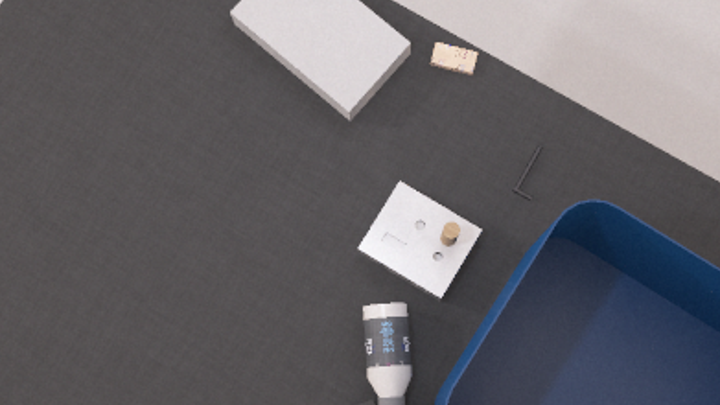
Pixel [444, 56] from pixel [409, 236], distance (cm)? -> 22.4
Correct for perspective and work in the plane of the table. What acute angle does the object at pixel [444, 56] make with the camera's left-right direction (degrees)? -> 15
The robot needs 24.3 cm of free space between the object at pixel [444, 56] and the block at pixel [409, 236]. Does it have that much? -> no
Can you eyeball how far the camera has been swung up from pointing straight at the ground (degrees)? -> 11
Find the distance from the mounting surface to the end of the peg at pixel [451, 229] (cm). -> 6.0
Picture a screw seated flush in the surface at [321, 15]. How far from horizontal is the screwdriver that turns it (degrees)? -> 90
